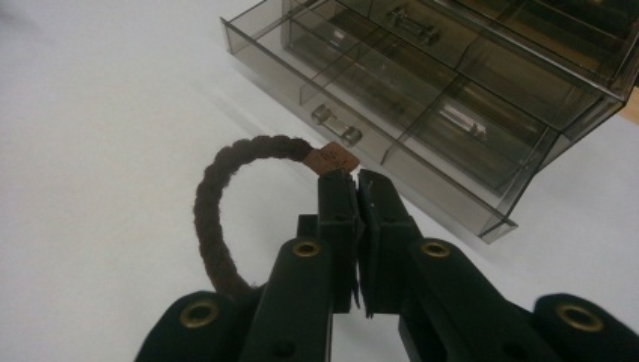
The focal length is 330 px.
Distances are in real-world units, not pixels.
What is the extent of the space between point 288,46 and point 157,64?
0.386 ft

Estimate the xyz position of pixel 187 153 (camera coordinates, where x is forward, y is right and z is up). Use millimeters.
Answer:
(244, -98, 21)

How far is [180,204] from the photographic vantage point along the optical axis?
22.2cm

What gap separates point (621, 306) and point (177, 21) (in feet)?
1.398

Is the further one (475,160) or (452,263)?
(475,160)

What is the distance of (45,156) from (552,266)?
14.30 inches

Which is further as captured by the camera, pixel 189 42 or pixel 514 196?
pixel 189 42

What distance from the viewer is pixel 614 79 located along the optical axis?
174 mm

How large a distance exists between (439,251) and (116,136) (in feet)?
0.833

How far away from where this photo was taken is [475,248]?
226mm

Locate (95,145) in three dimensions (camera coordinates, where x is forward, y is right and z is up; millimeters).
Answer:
(239, -164, 26)

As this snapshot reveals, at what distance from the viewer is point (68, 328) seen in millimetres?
179

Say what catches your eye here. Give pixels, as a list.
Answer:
- dark braided hair tie [226,204]

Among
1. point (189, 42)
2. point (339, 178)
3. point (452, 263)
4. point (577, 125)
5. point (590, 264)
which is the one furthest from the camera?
point (189, 42)

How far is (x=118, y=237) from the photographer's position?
207 mm

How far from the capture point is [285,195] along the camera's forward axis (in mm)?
233

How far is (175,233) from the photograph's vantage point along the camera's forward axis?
212mm

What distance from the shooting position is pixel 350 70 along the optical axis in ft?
0.884
